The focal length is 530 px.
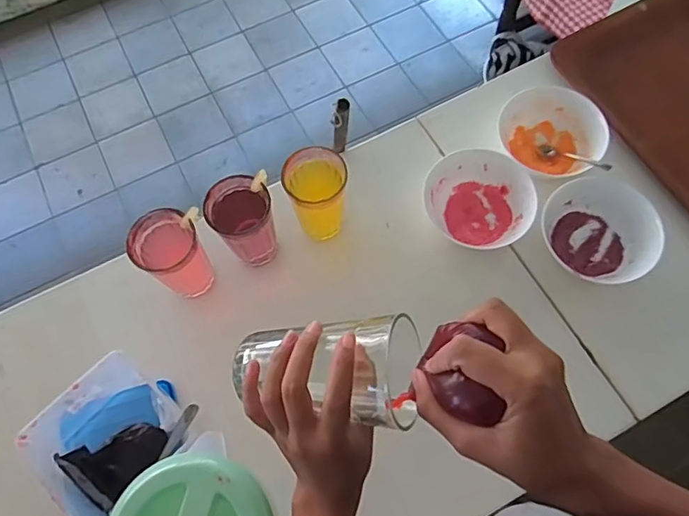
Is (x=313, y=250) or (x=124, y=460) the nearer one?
(x=124, y=460)

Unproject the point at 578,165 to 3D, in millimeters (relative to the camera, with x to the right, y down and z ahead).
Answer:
(334, -132, 747)

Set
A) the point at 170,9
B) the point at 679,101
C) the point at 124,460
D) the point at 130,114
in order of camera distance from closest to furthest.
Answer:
the point at 124,460, the point at 679,101, the point at 130,114, the point at 170,9

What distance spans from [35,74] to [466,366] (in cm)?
222.9

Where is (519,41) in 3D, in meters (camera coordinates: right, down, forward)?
(0.522, -0.645, 1.551)

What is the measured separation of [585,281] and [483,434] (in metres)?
0.41

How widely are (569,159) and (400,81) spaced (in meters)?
1.26

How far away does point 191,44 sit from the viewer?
202.3 centimetres

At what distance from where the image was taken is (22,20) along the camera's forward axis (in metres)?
2.13

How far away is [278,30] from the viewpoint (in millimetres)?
2042

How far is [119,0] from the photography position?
216.7 centimetres

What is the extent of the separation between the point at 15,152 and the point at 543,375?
6.765 ft

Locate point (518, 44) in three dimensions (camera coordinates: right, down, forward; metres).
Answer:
(0.522, -0.640, 1.564)

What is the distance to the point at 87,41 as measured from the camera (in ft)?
6.75

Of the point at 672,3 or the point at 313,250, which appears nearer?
the point at 313,250

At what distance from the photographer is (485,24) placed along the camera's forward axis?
2025 millimetres

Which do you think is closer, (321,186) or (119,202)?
(321,186)

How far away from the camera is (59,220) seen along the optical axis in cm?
173.1

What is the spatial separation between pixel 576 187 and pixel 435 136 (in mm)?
217

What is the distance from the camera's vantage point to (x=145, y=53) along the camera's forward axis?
2011mm

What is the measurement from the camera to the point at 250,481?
402 mm

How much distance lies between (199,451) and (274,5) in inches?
81.03

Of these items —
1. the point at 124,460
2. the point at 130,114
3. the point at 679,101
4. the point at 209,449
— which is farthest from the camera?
the point at 130,114
